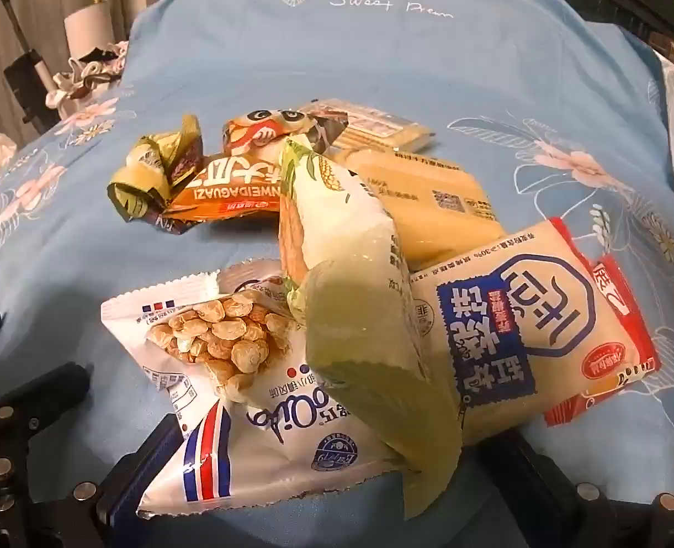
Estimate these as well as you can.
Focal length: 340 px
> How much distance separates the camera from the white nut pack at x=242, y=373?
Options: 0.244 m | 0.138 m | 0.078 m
0.078 m
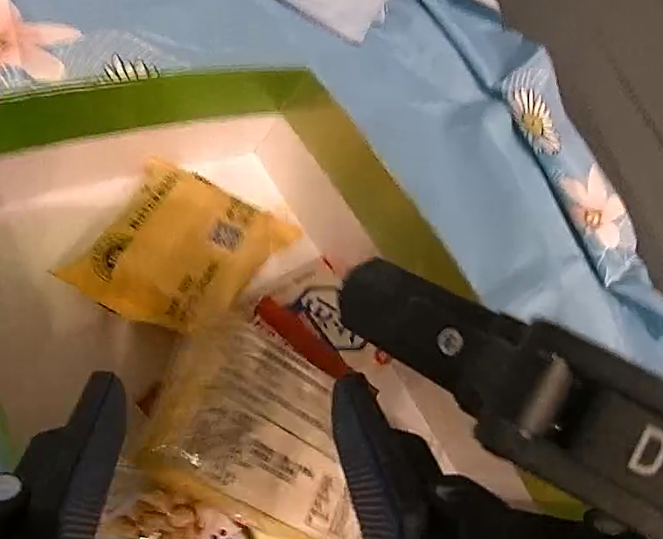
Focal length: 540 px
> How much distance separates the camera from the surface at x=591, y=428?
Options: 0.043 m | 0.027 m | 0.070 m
0.070 m
